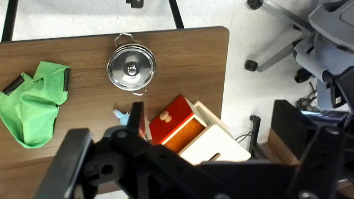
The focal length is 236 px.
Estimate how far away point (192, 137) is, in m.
0.506
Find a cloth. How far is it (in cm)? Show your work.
Location: (39, 106)
Opposite edges: (15, 139), (46, 61)
Apparent size = √((46 − 15)² + (139 − 61)²) = 84 px
Physical size ≈ 17.3 cm
Distance = focal length × physical size / apparent size = 236 × 17.3 / 84 = 48.6 cm
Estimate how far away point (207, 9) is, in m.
1.182
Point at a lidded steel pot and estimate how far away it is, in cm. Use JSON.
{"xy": [131, 68], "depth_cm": 47.1}
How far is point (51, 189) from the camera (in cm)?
8.1
